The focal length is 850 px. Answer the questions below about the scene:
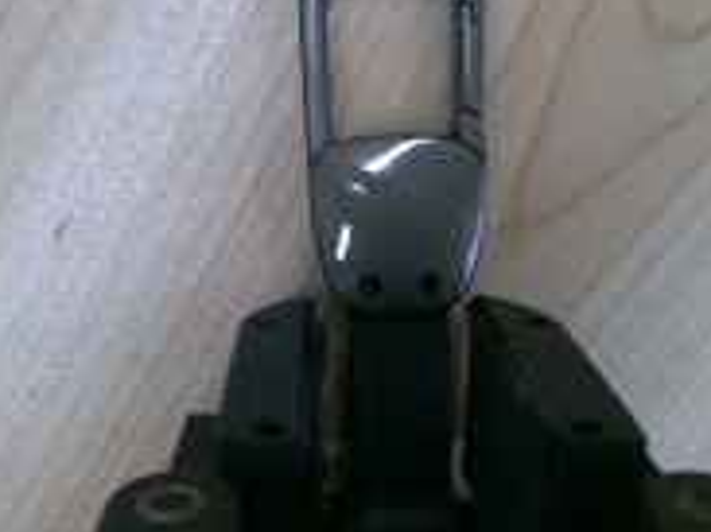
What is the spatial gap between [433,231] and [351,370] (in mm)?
20

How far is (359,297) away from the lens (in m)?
0.089

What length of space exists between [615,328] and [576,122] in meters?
0.027

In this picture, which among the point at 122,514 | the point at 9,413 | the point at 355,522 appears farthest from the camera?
the point at 9,413

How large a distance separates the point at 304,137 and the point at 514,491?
0.163 ft

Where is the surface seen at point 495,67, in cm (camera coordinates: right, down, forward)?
(1.7, -2.4, 10.6)

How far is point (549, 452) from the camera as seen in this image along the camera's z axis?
0.234 ft

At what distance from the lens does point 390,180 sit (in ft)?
0.332

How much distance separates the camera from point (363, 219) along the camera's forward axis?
101mm

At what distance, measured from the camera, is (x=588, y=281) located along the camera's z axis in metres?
0.111

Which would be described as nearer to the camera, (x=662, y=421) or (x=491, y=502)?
(x=491, y=502)

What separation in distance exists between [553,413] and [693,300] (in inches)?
1.89

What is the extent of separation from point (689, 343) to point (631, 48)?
0.127 ft

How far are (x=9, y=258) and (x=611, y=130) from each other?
7.8cm

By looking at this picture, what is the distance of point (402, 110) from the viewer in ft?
0.349

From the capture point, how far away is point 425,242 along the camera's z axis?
0.095 meters

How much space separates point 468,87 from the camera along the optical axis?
10.3cm

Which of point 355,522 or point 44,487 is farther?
point 44,487

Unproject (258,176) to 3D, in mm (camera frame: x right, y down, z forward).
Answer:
(-12, -11, 107)

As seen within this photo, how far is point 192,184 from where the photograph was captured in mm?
107

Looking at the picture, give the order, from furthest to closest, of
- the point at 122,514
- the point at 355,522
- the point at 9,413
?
the point at 9,413 > the point at 355,522 > the point at 122,514

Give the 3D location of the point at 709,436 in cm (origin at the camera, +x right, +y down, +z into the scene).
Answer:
(4.8, 2.3, 11.5)
